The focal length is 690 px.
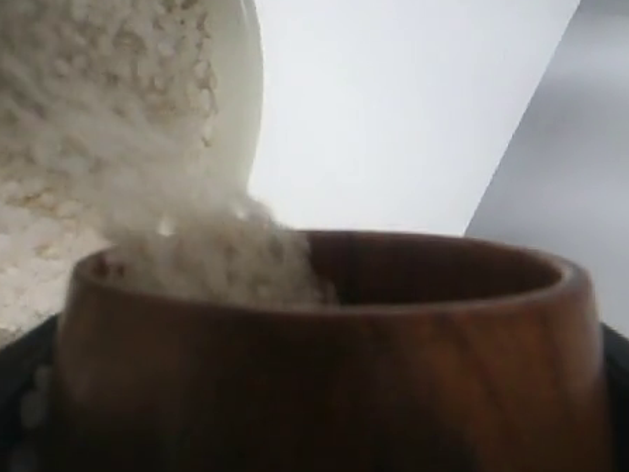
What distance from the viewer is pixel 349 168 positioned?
1.120ft

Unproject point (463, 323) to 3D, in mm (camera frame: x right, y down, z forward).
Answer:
(15, 9, 73)

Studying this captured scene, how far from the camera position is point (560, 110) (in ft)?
2.089

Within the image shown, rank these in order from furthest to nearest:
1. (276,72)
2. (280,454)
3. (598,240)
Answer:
(598,240) → (276,72) → (280,454)

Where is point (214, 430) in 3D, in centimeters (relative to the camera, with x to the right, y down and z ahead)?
(-1.0, 1.9, 6.9)

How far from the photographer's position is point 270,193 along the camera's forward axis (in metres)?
0.291

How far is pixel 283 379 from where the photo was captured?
0.225 feet

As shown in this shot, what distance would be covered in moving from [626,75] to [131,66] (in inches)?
22.61

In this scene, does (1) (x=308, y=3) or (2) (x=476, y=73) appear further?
(2) (x=476, y=73)

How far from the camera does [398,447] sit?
69 mm

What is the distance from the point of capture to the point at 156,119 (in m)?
0.167

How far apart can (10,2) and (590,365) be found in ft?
0.380

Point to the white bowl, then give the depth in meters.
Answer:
[232, 38], 0.176 meters

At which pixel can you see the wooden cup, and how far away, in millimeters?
[328,403], 68 millimeters

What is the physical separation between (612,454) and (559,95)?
0.604 meters

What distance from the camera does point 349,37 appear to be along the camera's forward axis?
11.94 inches

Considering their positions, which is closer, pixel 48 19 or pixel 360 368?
pixel 360 368

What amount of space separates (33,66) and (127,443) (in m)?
0.090

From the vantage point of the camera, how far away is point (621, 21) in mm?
637
